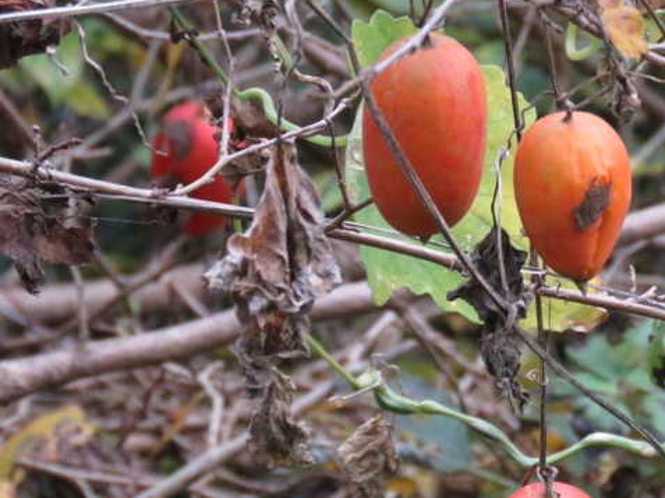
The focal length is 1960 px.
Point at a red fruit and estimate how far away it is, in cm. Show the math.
Location: (428, 134)
Endpoints: (416, 236), (439, 34)
Apparent size = sqrt((439 - 416)**2 + (236 - 34)**2) = 203 px
Actual size ~ 5.9 cm
Distance from the camera = focal length * actual size / apparent size = 1960 * 5.9 / 203 = 57.0 cm
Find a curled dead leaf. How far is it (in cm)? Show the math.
Location: (278, 295)
Endpoints: (266, 456), (286, 147)
Apparent size = sqrt((286 - 266)**2 + (456 - 147)**2) = 310 px
Actual size ~ 8.7 cm
Distance from the camera = focal length * actual size / apparent size = 1960 * 8.7 / 310 = 55.0 cm
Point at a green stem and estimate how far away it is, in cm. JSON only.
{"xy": [587, 442], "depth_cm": 67.8}
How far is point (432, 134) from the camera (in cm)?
56.1
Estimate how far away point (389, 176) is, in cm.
56.7
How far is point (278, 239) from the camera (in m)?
0.545
